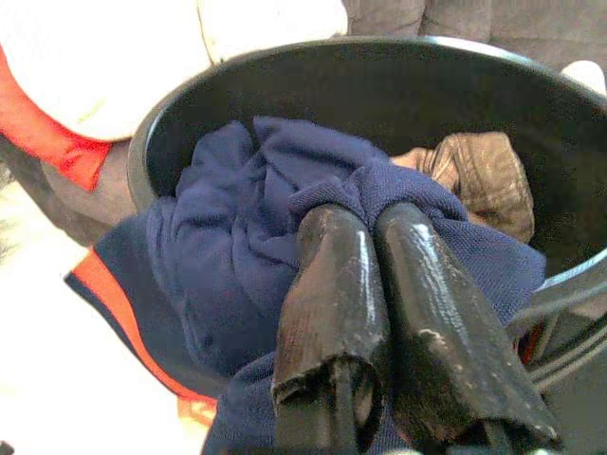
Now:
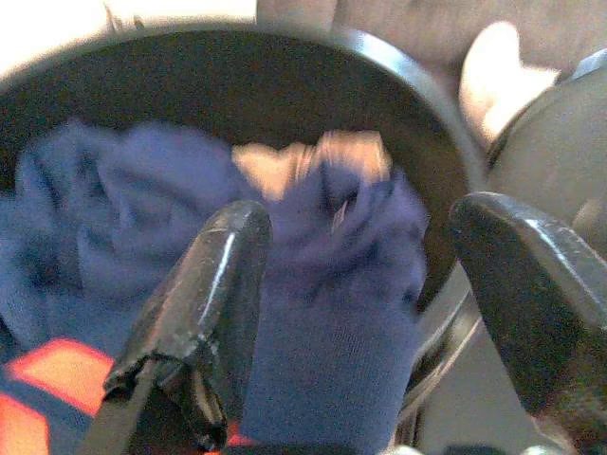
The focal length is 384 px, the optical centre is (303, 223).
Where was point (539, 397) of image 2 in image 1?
on the gripper
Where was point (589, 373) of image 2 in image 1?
on the gripper
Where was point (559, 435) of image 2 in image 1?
on the gripper
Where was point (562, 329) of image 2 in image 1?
on the gripper
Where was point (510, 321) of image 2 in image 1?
on the gripper
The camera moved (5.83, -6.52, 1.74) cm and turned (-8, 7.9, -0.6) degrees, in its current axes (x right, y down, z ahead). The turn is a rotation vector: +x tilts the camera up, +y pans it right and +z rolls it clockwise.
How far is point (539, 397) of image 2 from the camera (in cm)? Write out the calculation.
Match in image 1: it moves with the camera, so can't triangulate
Depth by eye: about 6.9 cm
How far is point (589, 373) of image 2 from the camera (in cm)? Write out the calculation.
Match in image 1: it moves with the camera, so can't triangulate
Depth by eye: about 5.8 cm
